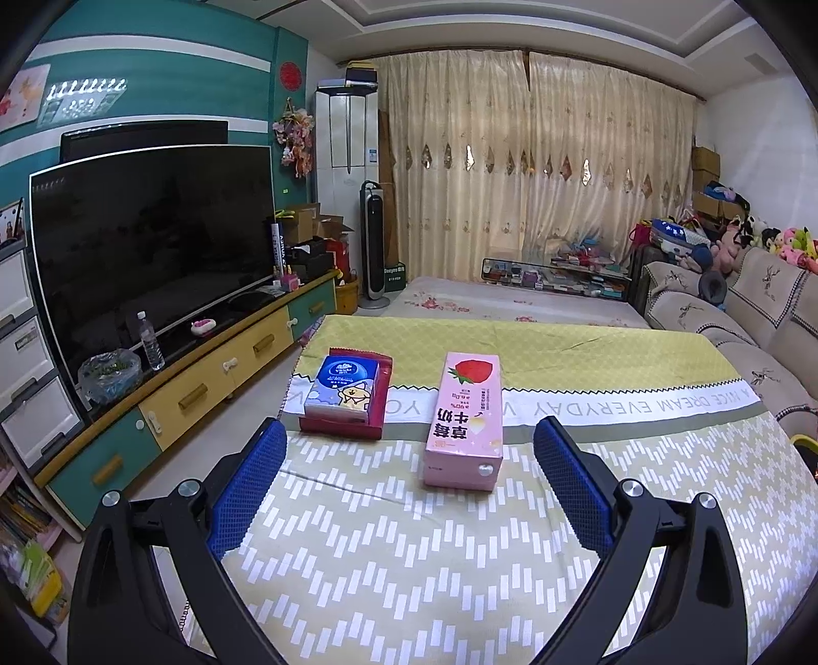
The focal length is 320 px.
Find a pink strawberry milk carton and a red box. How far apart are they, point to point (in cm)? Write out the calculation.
Pink strawberry milk carton: pixel (466, 422), depth ~ 21.0 cm
Red box: pixel (376, 409), depth ~ 26.6 cm
Offset across the image ~ 6.7 cm
Depth offset = 26.6 - 21.0 = 5.6 cm
Straight-line distance = sqrt(offset across the image**2 + depth offset**2) = sqrt(6.7**2 + 5.6**2) = 8.7 cm
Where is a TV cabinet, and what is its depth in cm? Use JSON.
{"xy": [204, 378], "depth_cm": 113.8}
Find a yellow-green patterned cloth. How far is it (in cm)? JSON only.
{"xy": [460, 562], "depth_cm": 14.9}
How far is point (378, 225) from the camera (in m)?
2.299
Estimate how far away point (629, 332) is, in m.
0.363
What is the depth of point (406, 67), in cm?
210.5
